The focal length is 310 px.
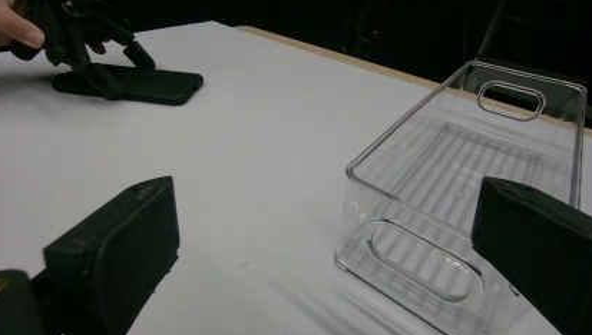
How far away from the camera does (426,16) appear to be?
5.226 feet

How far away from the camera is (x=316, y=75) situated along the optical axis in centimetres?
46.0

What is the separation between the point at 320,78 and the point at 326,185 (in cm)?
24.2

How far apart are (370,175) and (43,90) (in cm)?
39.8

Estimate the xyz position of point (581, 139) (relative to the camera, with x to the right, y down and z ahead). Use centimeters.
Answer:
(17.7, -1.7, 19.2)

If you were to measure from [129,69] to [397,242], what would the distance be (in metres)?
0.39

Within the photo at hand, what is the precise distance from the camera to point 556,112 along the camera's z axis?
0.961 ft

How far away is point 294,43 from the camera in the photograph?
0.65 m

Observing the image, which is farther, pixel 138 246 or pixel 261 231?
pixel 261 231

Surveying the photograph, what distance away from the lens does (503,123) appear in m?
0.33

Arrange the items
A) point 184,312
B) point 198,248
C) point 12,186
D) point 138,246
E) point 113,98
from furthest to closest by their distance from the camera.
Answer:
point 113,98 → point 12,186 → point 198,248 → point 184,312 → point 138,246

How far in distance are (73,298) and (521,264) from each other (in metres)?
0.10

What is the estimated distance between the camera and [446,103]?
0.30 m

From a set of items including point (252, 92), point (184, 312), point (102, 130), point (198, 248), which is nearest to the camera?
point (184, 312)

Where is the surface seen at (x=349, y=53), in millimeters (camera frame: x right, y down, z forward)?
(335, -720, 1960)

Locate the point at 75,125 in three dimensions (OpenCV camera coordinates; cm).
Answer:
(-22.3, -4.3, 31.1)

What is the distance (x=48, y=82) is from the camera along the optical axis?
383 mm

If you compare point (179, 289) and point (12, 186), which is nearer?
point (179, 289)

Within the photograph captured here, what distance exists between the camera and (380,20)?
1.97 metres

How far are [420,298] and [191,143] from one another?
23.2 centimetres

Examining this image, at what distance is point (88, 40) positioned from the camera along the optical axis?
378 millimetres

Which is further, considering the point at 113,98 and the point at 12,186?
the point at 113,98

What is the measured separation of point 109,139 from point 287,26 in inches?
61.21
